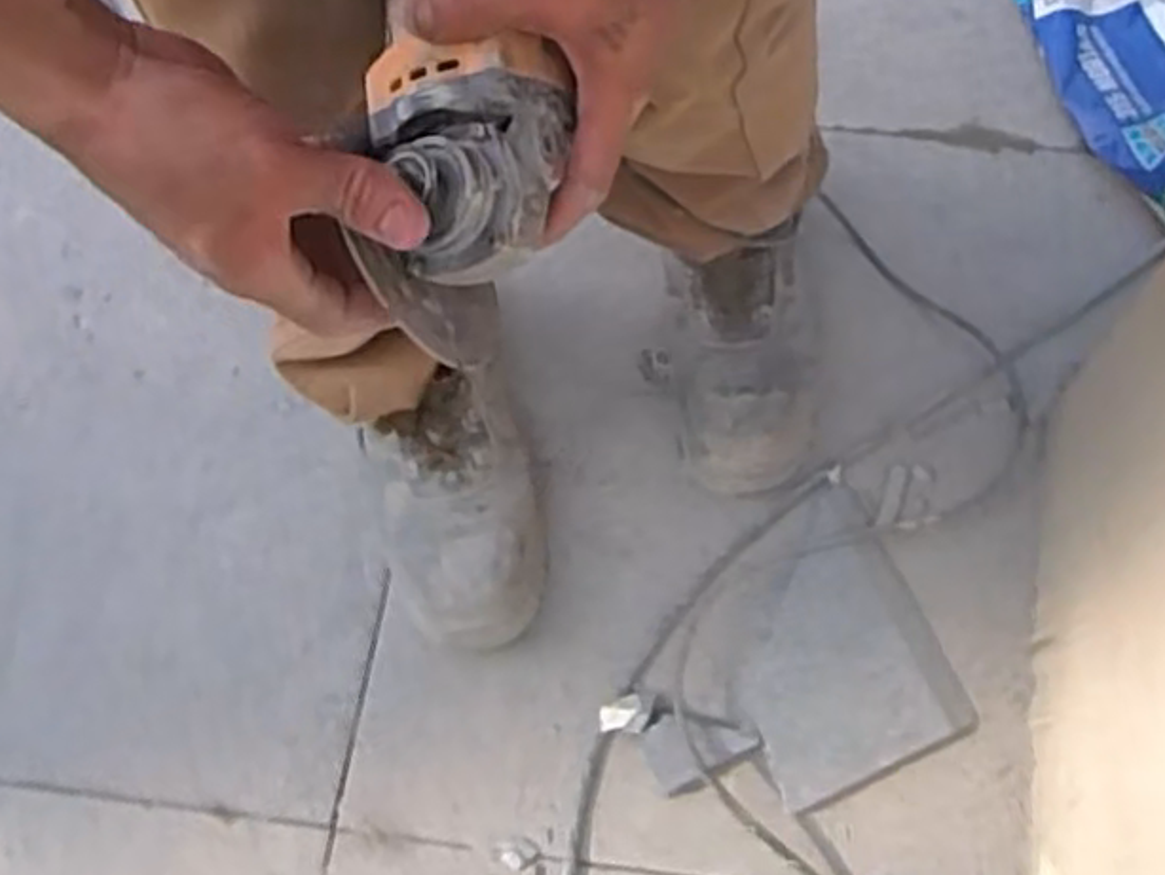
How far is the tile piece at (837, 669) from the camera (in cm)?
81.7
